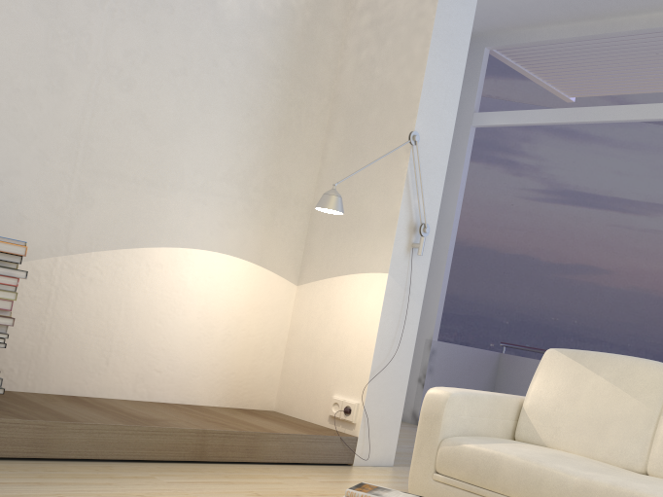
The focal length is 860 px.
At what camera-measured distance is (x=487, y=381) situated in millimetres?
8382

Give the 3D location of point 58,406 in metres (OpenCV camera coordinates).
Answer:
(-1.23, 0.71, 3.85)

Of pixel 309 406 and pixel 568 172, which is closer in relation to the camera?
pixel 309 406

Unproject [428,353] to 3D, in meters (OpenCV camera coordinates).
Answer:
(0.87, 0.94, 7.71)

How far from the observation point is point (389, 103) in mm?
5065

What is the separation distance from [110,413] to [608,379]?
227cm

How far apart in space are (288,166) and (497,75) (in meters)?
7.28

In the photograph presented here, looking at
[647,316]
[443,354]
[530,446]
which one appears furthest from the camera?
[647,316]

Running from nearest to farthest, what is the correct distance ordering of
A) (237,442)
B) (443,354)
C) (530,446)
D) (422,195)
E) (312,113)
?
(530,446)
(237,442)
(422,195)
(312,113)
(443,354)

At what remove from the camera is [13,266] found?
3593 mm

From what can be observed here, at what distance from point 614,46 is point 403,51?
3126 millimetres

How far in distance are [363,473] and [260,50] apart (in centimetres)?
244

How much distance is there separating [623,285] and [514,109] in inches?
104

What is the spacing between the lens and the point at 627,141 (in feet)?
36.6

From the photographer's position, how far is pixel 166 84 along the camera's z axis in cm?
454

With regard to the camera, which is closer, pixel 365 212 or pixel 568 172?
pixel 365 212

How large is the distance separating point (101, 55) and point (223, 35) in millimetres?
776

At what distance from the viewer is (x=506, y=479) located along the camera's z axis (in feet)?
11.2

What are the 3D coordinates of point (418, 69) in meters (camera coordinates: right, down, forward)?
(0.49, -1.01, 4.96)

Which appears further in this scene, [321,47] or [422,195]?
[321,47]

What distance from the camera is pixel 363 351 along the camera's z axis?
4.84m

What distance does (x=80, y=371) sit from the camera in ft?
14.1

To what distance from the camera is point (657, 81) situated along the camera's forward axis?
8082mm
